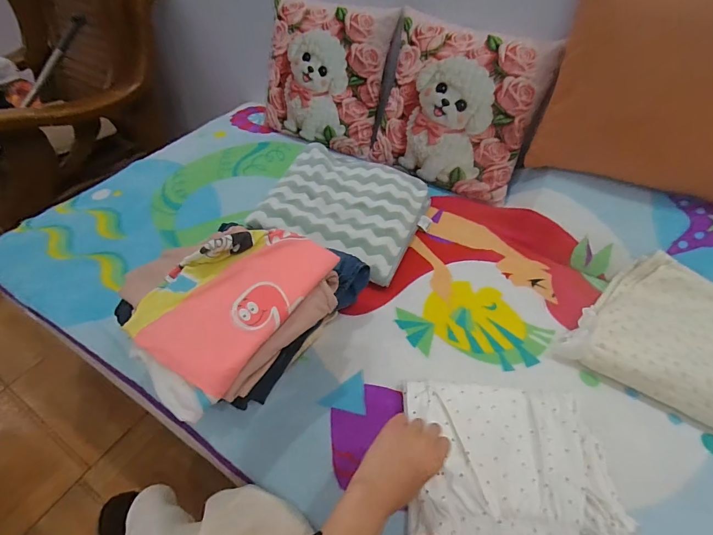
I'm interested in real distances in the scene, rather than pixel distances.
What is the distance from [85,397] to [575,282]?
1.310 metres

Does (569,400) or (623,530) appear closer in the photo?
(623,530)

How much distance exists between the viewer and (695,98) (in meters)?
0.653

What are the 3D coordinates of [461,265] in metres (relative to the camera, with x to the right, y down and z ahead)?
(0.220, -0.005, 0.781)

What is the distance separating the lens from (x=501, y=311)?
700 millimetres

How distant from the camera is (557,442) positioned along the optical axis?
515 millimetres

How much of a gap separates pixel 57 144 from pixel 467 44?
4.271 feet

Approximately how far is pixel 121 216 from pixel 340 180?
540 mm

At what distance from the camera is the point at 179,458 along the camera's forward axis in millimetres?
1024

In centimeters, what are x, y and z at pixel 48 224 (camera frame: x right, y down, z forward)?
(-70.0, -9.7, 84.4)

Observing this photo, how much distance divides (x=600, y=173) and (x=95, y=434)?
4.633 feet

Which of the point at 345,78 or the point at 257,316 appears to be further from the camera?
the point at 345,78

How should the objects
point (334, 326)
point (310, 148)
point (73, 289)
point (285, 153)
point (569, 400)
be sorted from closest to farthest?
point (569, 400) < point (334, 326) < point (73, 289) < point (310, 148) < point (285, 153)

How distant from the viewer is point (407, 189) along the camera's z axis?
0.865 meters

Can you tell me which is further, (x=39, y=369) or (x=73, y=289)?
(x=39, y=369)

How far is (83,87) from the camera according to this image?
1.546 meters

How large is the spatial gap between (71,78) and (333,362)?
169.4 cm

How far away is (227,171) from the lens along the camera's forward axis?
1.014m

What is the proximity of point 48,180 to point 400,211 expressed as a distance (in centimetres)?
122.5

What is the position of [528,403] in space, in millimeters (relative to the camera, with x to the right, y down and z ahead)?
(255, 203, 552)

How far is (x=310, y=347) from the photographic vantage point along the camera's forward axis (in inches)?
25.23

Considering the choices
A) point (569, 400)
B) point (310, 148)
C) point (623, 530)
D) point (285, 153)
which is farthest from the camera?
point (285, 153)

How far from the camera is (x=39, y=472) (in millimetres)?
948
